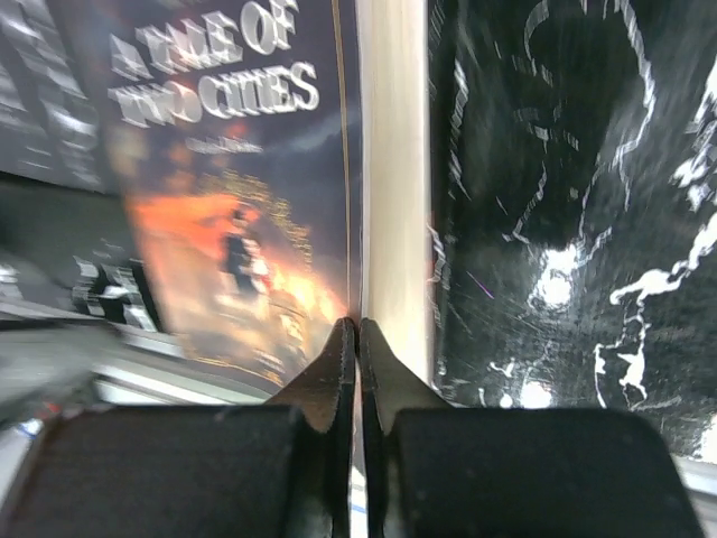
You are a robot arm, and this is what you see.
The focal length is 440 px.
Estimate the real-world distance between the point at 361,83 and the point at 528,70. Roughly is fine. 57 mm.
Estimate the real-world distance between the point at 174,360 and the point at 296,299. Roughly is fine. 140 mm.
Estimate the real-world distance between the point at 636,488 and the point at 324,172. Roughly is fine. 161 mm.
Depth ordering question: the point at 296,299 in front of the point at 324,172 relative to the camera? No.
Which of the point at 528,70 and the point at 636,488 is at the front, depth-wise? The point at 636,488.
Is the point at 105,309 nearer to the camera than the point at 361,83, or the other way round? The point at 361,83.
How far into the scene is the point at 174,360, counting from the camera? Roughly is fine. 296 mm.
